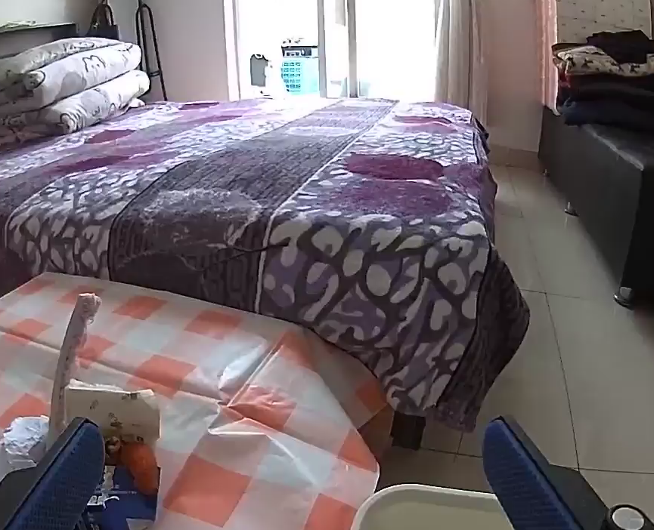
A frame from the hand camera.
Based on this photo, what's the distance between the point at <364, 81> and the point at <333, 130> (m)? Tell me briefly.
Around 1.55m.

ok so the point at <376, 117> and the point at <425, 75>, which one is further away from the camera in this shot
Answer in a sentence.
The point at <425, 75> is further.

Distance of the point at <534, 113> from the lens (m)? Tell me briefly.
Close to 2.22m.

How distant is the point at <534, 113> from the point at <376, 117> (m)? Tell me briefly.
Somewhere around 1.31m.

